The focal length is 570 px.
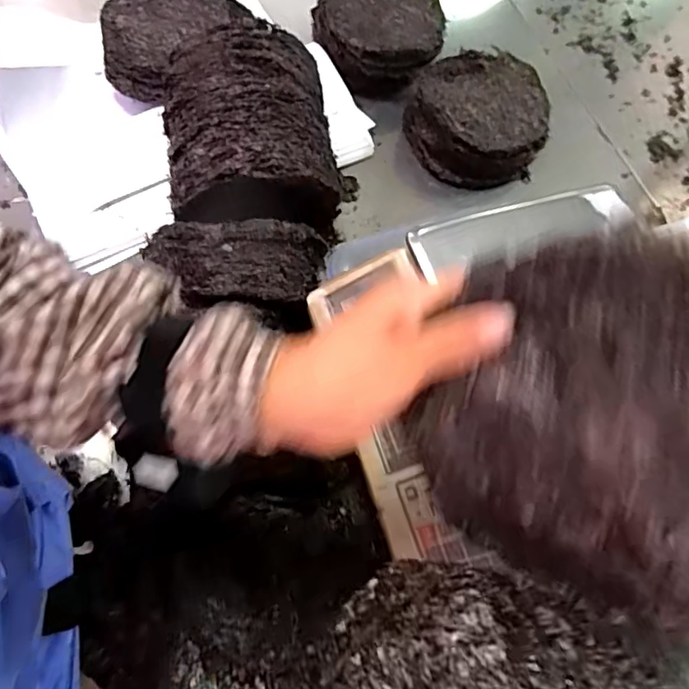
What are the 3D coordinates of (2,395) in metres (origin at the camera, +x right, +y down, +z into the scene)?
(-0.188, 0.027, 0.298)

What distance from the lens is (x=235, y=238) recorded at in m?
0.565

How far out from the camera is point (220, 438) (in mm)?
296

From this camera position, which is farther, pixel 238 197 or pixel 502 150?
pixel 502 150

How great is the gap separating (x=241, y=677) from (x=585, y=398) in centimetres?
41.7

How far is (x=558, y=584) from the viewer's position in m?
0.340

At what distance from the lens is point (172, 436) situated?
0.935ft

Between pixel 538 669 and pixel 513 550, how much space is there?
53mm

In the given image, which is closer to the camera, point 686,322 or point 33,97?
point 686,322

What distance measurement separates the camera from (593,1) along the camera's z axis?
1.083 metres

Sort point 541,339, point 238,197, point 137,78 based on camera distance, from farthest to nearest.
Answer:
1. point 137,78
2. point 238,197
3. point 541,339

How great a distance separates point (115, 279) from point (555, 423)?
0.236 m

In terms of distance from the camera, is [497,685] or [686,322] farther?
[497,685]

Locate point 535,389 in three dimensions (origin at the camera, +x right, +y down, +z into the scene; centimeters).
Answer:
(9.0, 1.9, 29.8)

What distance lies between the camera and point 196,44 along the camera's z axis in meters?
0.627

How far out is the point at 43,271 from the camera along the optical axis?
294 millimetres

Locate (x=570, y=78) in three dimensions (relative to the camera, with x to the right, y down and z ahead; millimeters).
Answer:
(398, -481, 1028)

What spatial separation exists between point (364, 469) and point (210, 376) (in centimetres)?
29.8

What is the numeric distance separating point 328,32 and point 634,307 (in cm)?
78.4

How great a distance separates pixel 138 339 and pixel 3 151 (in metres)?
0.763

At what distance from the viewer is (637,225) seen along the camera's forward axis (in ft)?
0.822

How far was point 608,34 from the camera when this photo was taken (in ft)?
3.460

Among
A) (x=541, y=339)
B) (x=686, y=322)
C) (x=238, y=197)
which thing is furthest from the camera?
(x=238, y=197)
